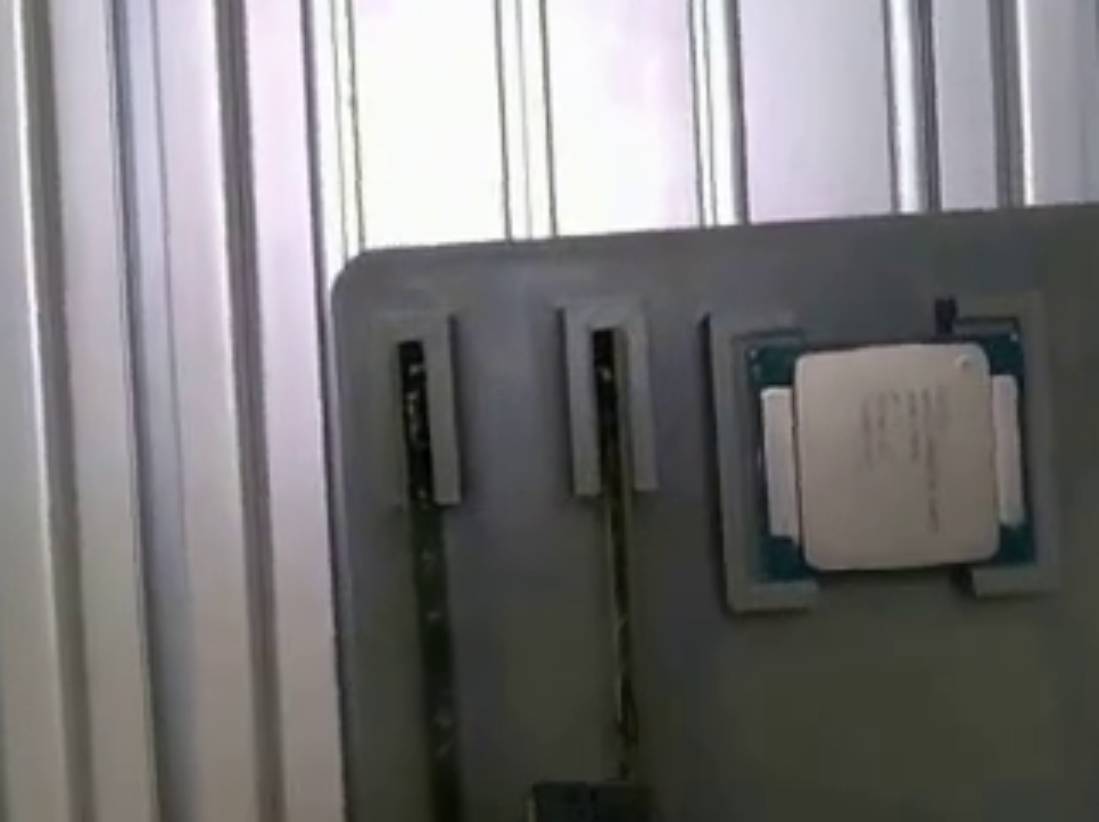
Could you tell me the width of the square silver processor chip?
approx. 1.5 inches
